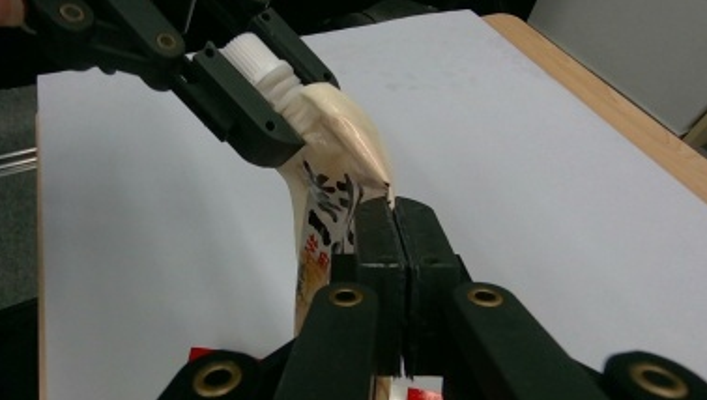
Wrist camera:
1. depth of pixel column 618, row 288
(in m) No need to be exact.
Roughly 0.29 m.
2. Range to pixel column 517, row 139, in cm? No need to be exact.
About 38 cm.
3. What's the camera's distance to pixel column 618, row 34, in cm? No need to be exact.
About 129 cm.
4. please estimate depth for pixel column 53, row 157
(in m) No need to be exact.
Approximately 0.33 m.
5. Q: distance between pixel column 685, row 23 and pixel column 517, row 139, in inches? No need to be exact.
approx 46 in
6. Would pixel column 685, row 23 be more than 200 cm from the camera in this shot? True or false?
False
